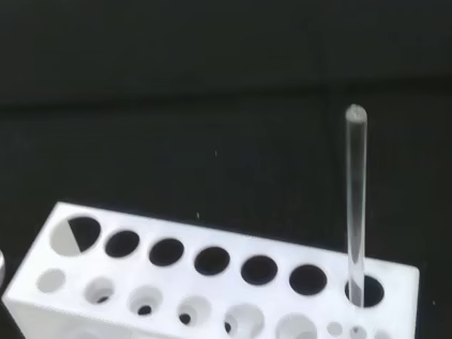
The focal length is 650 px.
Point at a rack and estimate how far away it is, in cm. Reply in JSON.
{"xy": [219, 279], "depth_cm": 37.4}
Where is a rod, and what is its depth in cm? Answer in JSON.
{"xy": [356, 200], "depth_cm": 28.1}
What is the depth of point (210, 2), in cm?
73.3
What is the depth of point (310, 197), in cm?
52.3
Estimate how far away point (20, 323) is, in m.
0.392
